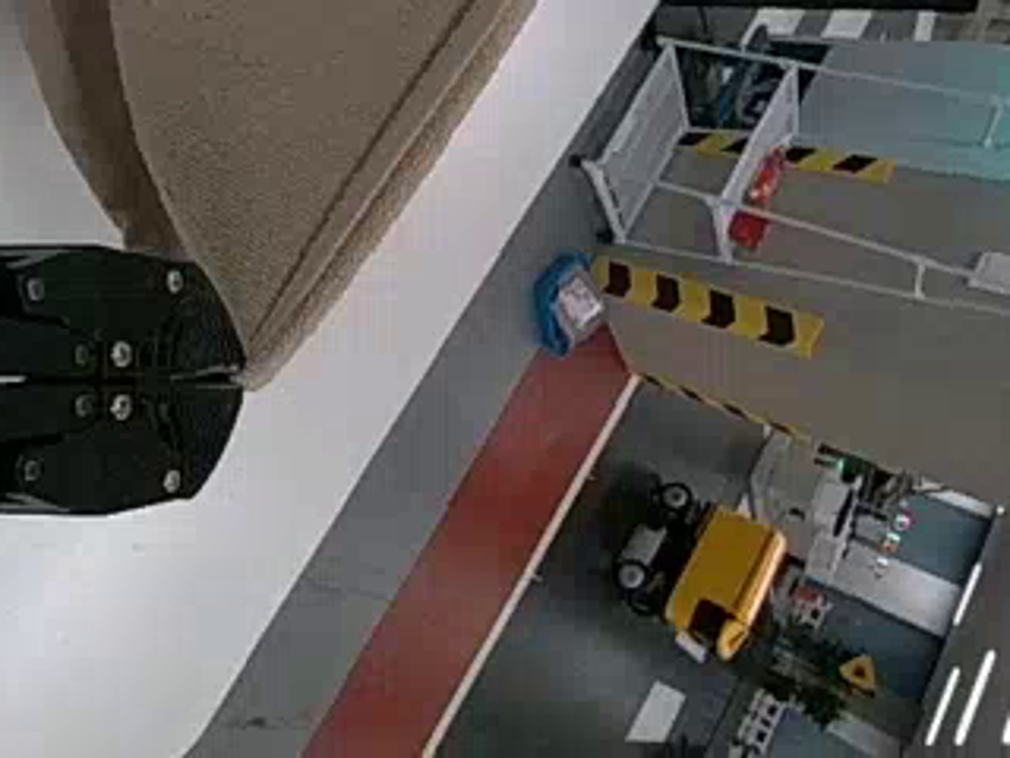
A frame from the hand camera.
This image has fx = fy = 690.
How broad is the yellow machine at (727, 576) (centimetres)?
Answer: About 42.1 centimetres.
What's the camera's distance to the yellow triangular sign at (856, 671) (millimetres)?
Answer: 3346 millimetres.
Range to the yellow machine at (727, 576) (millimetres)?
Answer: Roughly 3702 millimetres from the viewpoint.
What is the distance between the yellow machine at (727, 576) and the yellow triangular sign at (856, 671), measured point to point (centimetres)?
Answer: ~72.3 centimetres
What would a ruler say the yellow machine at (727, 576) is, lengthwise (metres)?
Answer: Estimated 0.726 metres.
